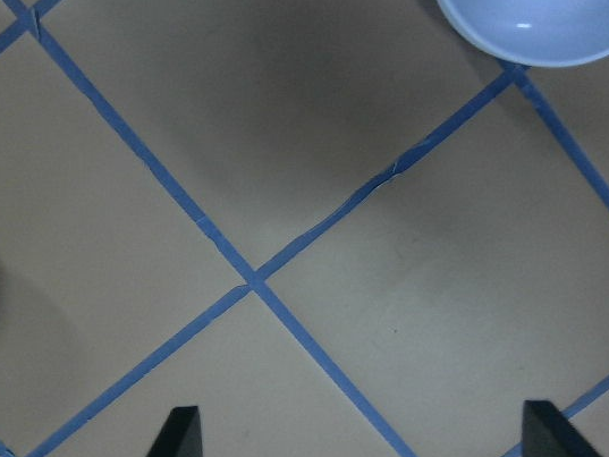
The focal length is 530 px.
Q1. How far away does the surface at [493, 434] sit from the point where this was shot in inches?
A1. 15 inches

Q2. Distance of the surface at [417, 18] from the lens in inches?
A2. 13 inches

Q3. Depth of the surface at [142, 292] from the viewer in inches?
A3. 14 inches

Q4. How far away from the viewer does the surface at [58, 278] sit in inches?
A4. 14 inches

Q5. Please give distance of the surface at [493, 434] from the surface at [417, 18]. Answer in inches.
A5. 11 inches

Q6. Compute the depth of the surface at [572, 363] in camera coordinates. Answer in inches.
A6. 14 inches

Q7. Camera-to-surface at [93, 433] range in inches?
A7. 15 inches

Q8. how far away is the surface at [578, 318] from the camera in this shot
Answer in inches.
A8. 14 inches

